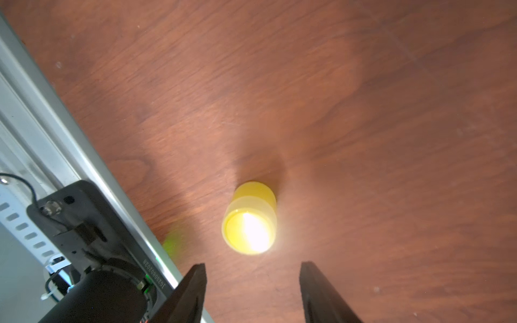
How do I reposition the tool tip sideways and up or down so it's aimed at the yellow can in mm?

left: 3 mm; up: 13 mm

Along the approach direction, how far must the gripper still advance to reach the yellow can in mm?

17 mm

